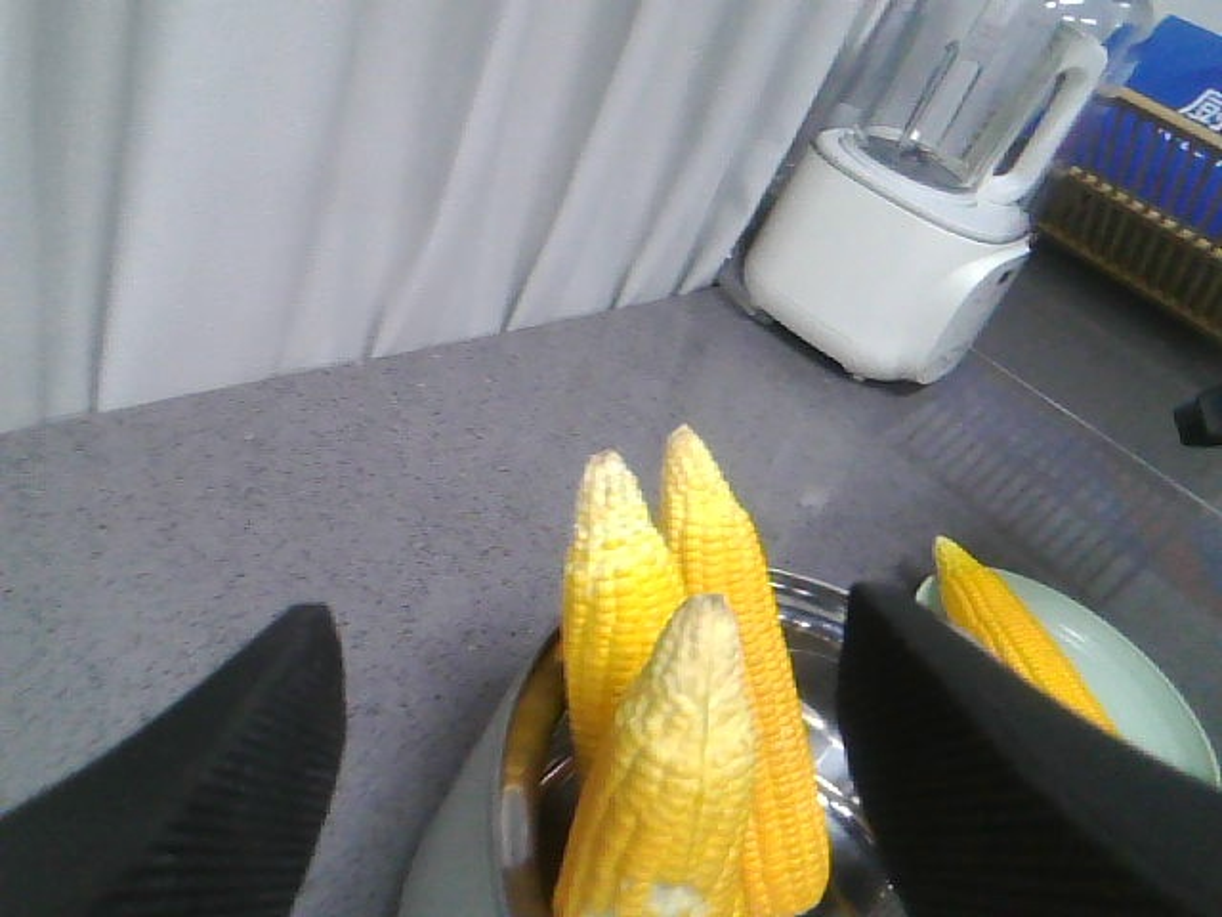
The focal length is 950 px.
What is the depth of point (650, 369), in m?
0.78
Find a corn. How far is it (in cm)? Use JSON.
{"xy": [663, 803], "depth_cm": 23.8}
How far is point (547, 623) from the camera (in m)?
0.52
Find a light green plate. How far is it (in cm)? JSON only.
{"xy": [1152, 715], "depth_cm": 61.3}
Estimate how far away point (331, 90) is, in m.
0.49
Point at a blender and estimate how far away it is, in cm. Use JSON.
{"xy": [892, 243], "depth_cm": 79.5}
